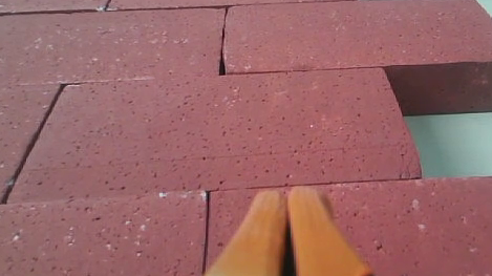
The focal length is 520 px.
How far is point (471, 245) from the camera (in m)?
0.26
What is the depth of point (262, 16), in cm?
46.6
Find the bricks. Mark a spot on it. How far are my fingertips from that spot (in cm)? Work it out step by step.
Where the fingertips would meet: at (289, 227), depth ≈ 12.0 cm
Bricks: at (220, 127), depth ≈ 33.7 cm
Forward = object depth - fingertip depth = 33.7 - 12.0 = 21.7 cm
Right of the fingertips ≈ -4.6 cm
Down from the fingertips ≈ -0.8 cm
Total distance = √(forward² + right² + down²) = √(21.7² + (-4.6)² + (-0.8)²) = 22.2 cm
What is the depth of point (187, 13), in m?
0.47
